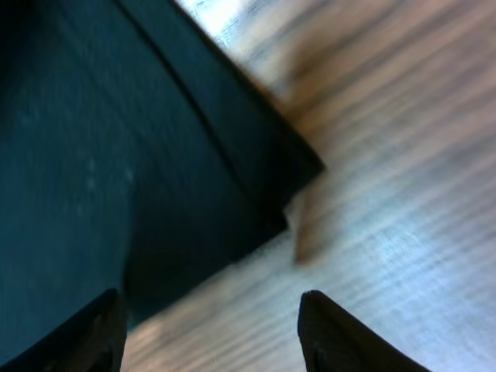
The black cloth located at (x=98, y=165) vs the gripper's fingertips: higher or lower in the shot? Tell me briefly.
In the shot, the black cloth located at (x=98, y=165) appears higher than the gripper's fingertips.
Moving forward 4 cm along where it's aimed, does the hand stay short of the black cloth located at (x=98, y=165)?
No.
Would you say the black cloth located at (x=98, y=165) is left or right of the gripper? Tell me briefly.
My answer: left.
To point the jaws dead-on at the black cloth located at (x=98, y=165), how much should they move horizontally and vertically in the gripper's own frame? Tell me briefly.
You'd move 3.6 cm to the left and 3.2 cm up.
